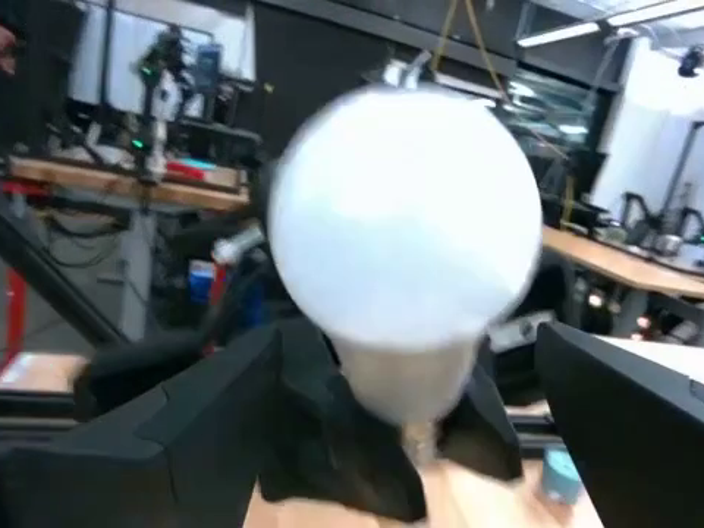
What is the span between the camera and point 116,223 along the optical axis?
1851 mm

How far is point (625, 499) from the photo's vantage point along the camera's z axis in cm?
7.6

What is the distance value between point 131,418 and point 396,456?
6.8cm

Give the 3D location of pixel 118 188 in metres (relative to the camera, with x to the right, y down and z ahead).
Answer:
(-0.813, -0.264, 1.699)

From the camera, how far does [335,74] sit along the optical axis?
441.6cm

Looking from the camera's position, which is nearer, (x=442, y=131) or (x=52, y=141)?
(x=442, y=131)

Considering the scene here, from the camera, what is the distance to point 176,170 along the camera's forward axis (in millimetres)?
2039

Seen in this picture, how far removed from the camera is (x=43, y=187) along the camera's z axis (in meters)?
1.643

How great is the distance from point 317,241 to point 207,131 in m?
2.953

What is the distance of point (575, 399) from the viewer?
89mm

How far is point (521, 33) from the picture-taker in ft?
14.914

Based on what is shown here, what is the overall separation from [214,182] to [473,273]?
2.055 metres

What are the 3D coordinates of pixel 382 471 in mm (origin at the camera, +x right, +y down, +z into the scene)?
(8, 51, 118)

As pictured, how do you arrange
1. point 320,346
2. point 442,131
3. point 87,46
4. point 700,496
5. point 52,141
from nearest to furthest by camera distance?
point 700,496 → point 442,131 → point 320,346 → point 52,141 → point 87,46

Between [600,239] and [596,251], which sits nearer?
[596,251]

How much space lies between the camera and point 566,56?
462.3 cm

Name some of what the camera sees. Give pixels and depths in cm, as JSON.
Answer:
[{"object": "lightbulb", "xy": [405, 264], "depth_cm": 8.7}]

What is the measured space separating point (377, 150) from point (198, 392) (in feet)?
0.167
